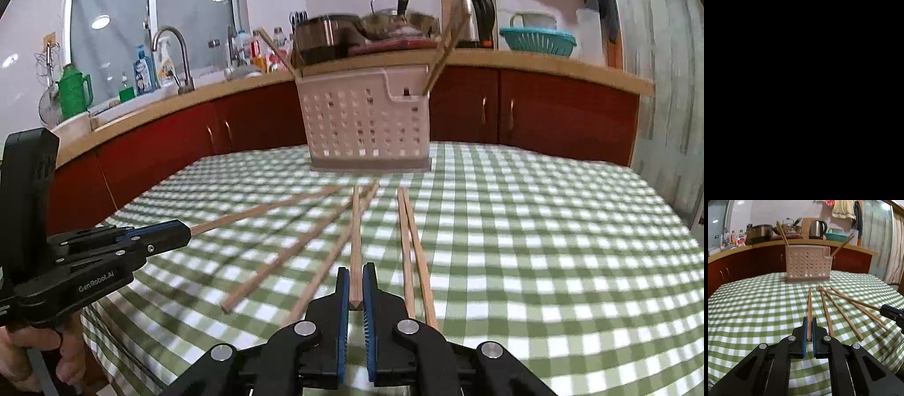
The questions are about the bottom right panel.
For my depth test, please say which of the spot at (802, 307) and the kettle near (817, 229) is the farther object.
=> kettle near (817, 229)
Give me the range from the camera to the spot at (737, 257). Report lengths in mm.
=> 547
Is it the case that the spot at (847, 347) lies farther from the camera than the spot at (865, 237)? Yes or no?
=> No
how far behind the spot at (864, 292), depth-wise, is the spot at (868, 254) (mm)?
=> 260
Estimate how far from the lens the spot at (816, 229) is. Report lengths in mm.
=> 719
